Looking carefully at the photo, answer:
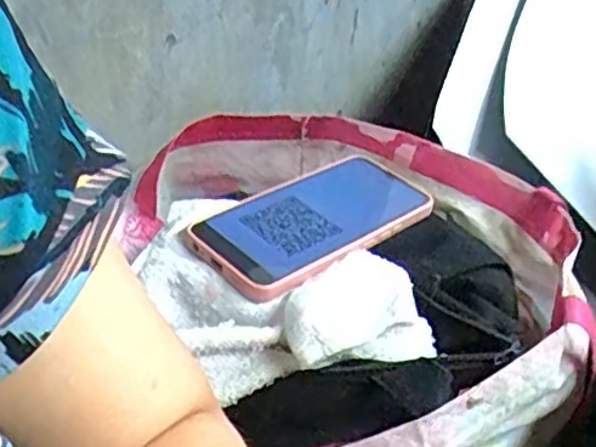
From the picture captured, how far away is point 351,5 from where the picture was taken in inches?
36.32

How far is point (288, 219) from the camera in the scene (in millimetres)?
473

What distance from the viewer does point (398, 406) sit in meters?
0.363

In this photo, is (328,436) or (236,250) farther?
(236,250)

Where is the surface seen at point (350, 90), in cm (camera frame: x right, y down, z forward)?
(6.9, -17.5, 94.9)

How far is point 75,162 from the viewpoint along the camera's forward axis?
0.781 feet

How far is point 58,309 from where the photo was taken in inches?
9.08

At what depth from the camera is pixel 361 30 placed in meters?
0.956

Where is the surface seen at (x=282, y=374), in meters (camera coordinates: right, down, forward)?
(-0.009, 0.083, 0.397)

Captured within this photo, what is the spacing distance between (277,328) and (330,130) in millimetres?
237

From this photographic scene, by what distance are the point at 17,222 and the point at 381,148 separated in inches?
16.42

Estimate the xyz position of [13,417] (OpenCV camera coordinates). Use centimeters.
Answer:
(-9.3, 6.4, 23.9)

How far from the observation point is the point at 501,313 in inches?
17.07

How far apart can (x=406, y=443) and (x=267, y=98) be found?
0.521 metres

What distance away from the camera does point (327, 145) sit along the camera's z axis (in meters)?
0.612

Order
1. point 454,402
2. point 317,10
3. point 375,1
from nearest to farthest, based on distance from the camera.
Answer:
point 454,402 < point 317,10 < point 375,1

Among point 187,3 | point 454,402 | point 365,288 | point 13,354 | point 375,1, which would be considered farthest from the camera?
point 375,1

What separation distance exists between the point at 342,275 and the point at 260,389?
92mm

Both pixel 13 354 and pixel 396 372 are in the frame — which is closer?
pixel 13 354

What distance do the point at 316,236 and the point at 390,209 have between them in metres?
0.064

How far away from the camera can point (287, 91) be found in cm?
84.5

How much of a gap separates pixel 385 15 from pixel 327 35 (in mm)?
159

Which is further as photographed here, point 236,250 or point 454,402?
point 236,250
